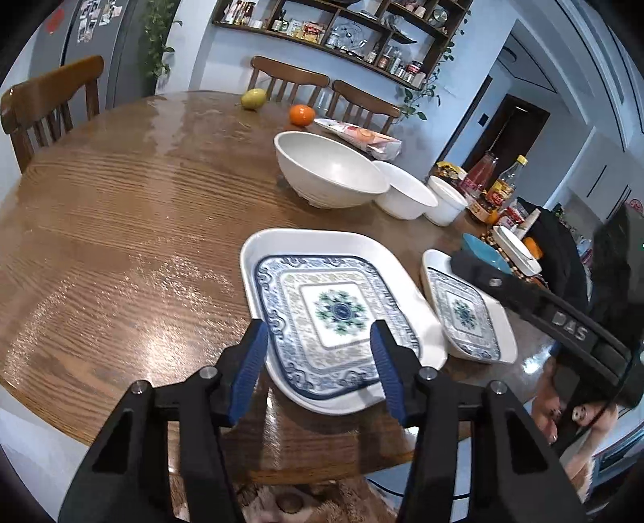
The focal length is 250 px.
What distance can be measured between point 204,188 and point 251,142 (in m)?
0.166

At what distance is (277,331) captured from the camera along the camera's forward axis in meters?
0.149

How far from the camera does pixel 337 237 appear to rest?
22.3 centimetres

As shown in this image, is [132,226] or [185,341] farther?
[132,226]

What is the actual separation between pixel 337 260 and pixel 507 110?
3.991 m

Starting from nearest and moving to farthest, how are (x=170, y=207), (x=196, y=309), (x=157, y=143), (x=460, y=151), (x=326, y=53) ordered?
(x=196, y=309)
(x=170, y=207)
(x=157, y=143)
(x=326, y=53)
(x=460, y=151)

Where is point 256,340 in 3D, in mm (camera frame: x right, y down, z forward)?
(-29, 34, 100)

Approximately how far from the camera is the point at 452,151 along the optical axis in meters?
2.891

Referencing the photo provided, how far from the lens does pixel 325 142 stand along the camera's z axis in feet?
0.980

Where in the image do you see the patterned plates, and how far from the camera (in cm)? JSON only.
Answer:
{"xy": [333, 309], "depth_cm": 17.9}

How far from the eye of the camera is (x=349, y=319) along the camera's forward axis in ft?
0.586

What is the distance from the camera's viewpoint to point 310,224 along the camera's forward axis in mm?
249

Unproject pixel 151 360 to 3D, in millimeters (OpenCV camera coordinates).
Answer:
(-96, 54, 105)

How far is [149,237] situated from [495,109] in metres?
4.011

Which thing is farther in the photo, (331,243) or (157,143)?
(157,143)

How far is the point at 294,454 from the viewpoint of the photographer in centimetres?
10.2

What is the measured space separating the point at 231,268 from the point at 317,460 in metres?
0.140

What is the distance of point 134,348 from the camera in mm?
104
